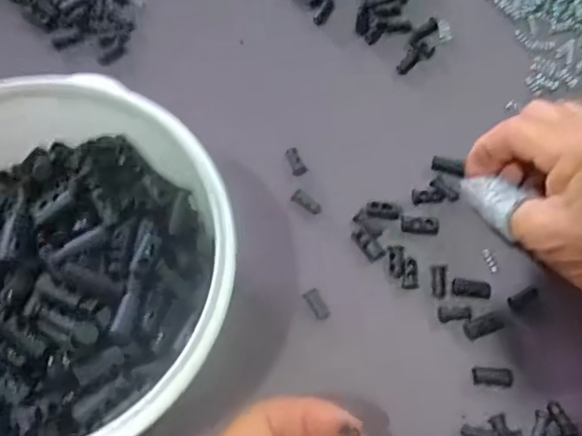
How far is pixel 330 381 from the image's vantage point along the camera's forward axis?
29.9 centimetres

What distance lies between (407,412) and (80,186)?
0.622 feet

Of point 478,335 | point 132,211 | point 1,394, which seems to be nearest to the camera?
point 1,394

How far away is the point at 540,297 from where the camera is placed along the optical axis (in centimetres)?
30.7

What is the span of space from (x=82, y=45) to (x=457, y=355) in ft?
0.914

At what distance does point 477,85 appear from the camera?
0.353 m

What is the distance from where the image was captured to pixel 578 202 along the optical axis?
259 mm

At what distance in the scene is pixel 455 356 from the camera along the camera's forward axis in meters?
0.299

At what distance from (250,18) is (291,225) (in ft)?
0.462

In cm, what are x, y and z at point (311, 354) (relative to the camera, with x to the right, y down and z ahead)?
(1.0, 7.0, 30.3)

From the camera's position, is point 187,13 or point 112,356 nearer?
point 112,356

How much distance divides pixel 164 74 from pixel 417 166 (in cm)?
15.8

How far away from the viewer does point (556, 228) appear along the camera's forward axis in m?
0.261

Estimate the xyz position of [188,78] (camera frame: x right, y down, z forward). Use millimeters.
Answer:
(-61, -83, 351)

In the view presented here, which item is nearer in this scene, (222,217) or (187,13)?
(222,217)

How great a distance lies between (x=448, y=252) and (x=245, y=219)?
110mm

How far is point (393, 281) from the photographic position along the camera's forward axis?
30.8 centimetres

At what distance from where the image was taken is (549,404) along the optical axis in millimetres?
286

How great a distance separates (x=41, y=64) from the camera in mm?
351

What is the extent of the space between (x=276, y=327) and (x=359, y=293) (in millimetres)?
47

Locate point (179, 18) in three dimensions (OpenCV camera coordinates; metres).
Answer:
(-0.069, -0.124, 0.367)

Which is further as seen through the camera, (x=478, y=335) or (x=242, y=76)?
(x=242, y=76)

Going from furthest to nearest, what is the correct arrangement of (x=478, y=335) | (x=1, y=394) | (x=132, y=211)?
(x=478, y=335)
(x=132, y=211)
(x=1, y=394)
